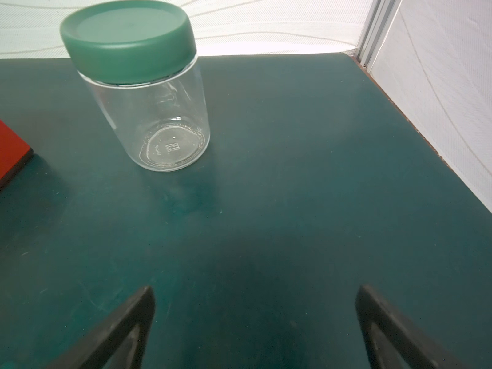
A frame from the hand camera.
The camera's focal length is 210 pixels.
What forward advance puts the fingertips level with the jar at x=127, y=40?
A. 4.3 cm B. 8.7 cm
B. 8.7 cm
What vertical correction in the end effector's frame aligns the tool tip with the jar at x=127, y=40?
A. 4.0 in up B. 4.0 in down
A. 4.0 in up
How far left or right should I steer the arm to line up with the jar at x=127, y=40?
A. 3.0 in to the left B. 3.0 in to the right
A. 3.0 in to the left
